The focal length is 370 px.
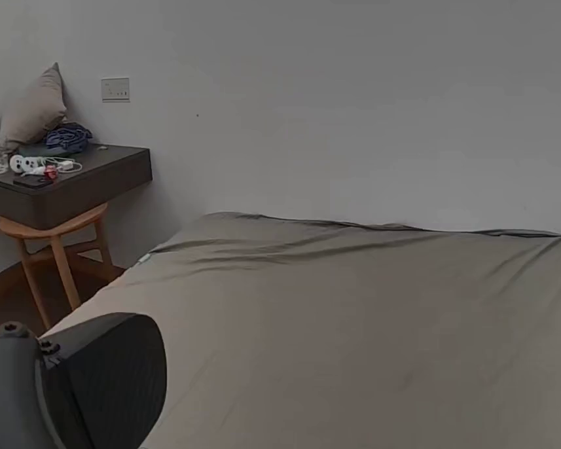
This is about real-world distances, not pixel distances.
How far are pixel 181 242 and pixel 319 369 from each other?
702 millimetres

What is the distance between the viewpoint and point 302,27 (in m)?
1.129

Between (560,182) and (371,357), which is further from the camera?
(560,182)

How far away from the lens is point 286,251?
118.2 cm

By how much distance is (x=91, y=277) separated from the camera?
1643 mm

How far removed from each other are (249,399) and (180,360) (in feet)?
0.591

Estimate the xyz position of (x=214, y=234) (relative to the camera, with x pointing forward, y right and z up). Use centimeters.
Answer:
(131.1, -23.1, -4.0)

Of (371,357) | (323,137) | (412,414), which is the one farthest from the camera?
(323,137)

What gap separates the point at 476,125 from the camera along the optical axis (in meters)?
1.066

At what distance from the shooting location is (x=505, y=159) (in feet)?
3.537

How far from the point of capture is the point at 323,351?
30.34 inches

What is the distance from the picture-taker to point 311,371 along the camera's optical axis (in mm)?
722

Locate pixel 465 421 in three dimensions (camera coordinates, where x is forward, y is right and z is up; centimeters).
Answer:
(54.7, 28.9, -36.1)

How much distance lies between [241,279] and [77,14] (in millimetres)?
1421

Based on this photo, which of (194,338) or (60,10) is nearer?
(194,338)

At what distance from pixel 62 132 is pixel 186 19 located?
2.381 ft

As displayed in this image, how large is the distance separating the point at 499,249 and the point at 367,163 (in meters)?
0.537

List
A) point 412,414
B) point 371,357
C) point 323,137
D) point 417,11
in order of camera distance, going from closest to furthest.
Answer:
point 412,414, point 371,357, point 417,11, point 323,137

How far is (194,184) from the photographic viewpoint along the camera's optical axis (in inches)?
59.81

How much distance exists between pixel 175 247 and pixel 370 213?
68.6 centimetres

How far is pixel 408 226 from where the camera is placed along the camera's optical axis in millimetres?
1290

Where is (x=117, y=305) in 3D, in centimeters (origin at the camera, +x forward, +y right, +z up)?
(93.6, -43.1, -22.3)

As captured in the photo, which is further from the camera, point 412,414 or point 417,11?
point 417,11
